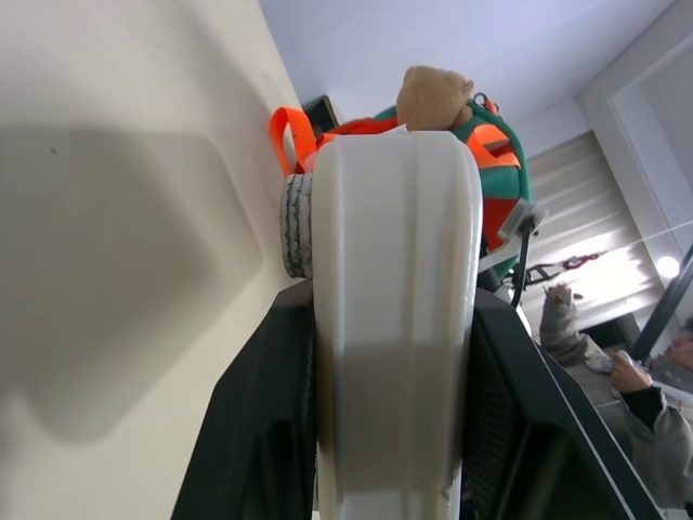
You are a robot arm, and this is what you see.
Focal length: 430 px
Along the viewing direction, how far away is pixel column 431, row 381? In centimetres, please. Roughly is fine.
Around 7 centimeters.
How far away does pixel column 355, row 191 sit from the point where this was shot? In centimetres, please. Roughly is fine.
Around 7 centimeters.
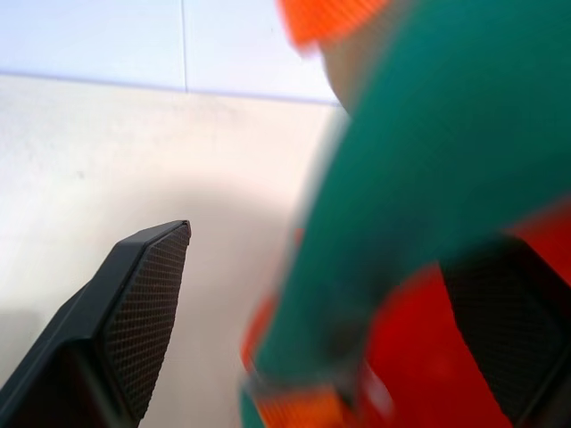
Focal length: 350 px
Along the viewing direction, how far away is pixel column 499, row 286? In centimetres, please. Roughly is fine.
Around 7 centimeters.
How far away does pixel column 547, row 383 sit from the point where this was shot? In centimetres, please. Roughly is fine.
Around 6 centimeters.
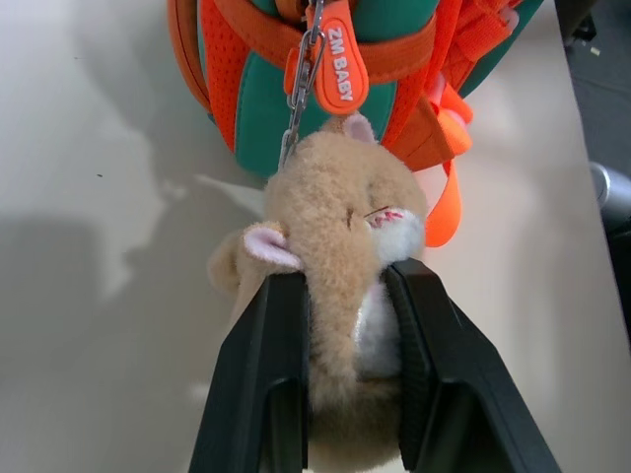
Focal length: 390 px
Along the viewing direction, how far away is pixel column 70, row 43? In centimetres, please. Roughly is fine.
Around 20 centimeters.
How far away does pixel column 540, row 307 sit from the point where this was shot? In centimetres, please. Roughly is fine.
Around 21 centimeters.
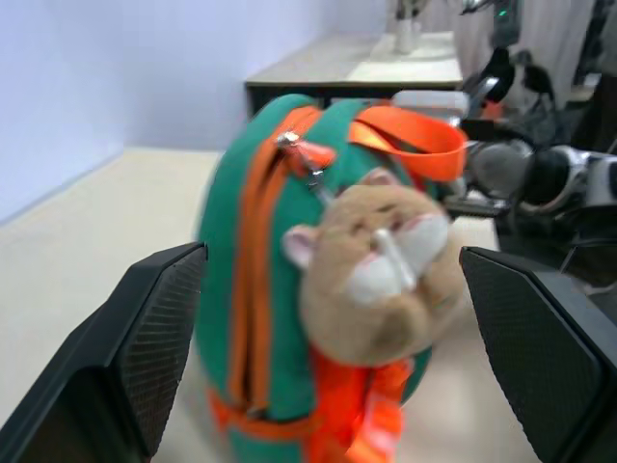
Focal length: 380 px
Along the viewing direction, how far away is pixel column 406, row 332? In centimetres, please. Roughly is fine.
Around 16 centimeters.
How far away does pixel column 158, row 374 sit from the point where this was shot? In centimetres, please. Roughly is fine.
Around 7 centimeters.
